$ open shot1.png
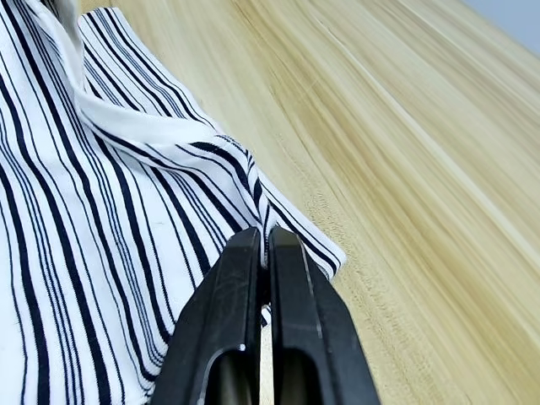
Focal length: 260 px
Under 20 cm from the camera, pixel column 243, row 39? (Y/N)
N
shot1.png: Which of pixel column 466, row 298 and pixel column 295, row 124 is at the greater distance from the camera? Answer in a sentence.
Pixel column 295, row 124 is more distant.
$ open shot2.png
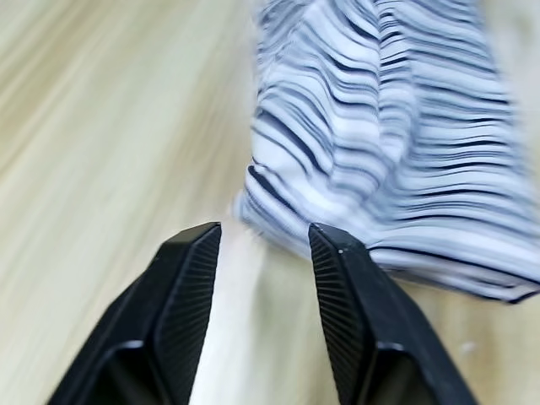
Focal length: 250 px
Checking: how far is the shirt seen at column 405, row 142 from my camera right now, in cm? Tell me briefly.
15.1 cm from the camera.
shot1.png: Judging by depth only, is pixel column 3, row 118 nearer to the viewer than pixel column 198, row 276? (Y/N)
N
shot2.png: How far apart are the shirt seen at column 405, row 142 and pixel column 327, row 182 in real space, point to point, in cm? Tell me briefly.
About 5.5 cm.
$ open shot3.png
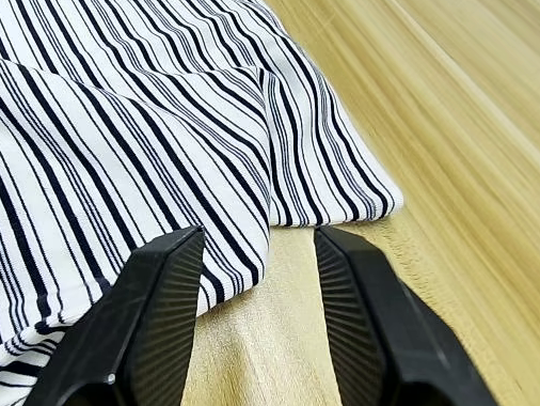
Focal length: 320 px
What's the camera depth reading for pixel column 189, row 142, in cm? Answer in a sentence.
Its depth is about 16.8 cm.
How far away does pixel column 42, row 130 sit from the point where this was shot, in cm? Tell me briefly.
15.4 cm, roughly.
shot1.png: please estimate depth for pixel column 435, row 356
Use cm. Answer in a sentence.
It's 15.1 cm away.
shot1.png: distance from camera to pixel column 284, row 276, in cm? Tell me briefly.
Depth: 6.7 cm.
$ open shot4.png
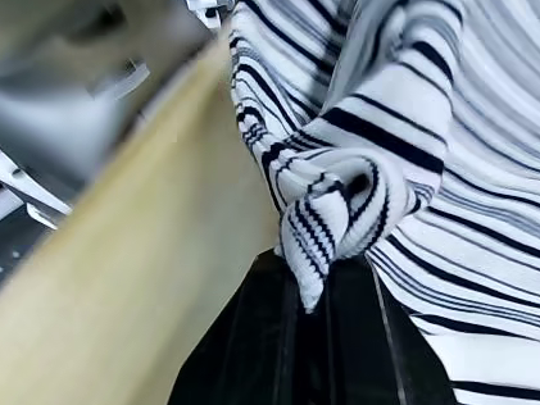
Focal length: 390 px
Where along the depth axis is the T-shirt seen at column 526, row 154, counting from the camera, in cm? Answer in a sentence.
That's 15.6 cm.
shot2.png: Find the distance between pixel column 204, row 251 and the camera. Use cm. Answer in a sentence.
It's 7.9 cm away.
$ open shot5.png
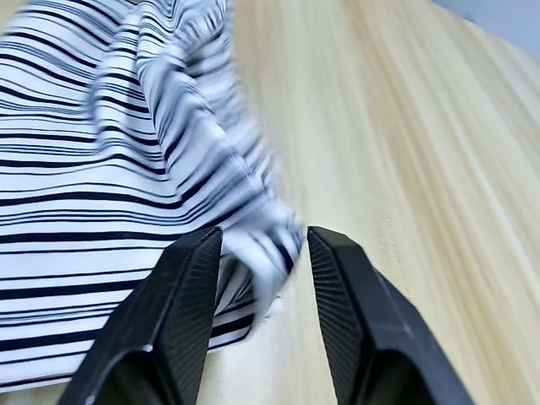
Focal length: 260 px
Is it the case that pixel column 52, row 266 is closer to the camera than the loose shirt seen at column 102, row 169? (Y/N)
Y
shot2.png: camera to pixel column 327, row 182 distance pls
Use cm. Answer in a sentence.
It's about 14.1 cm away.
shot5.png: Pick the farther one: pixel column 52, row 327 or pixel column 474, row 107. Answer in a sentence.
The more distant is pixel column 474, row 107.
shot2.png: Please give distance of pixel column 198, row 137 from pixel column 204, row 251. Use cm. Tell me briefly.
11.2 cm
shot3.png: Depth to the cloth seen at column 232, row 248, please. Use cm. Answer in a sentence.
The camera is 14.0 cm from the cloth seen at column 232, row 248.
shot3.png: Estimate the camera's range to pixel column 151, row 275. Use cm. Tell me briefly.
6.8 cm, roughly.
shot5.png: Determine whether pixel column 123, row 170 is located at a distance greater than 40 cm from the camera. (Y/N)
N
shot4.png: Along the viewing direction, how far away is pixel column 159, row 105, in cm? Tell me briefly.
18.2 cm from the camera.
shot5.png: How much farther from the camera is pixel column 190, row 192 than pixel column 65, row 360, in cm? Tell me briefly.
Just about 4.7 cm.
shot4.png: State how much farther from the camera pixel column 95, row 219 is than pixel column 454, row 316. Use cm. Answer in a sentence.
Depth difference is 3.3 cm.
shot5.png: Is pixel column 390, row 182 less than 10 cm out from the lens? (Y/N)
N
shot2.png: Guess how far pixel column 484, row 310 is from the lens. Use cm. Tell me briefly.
Looks like 12.2 cm.
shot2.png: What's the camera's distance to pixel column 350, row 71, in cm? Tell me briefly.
About 17.2 cm from the camera.
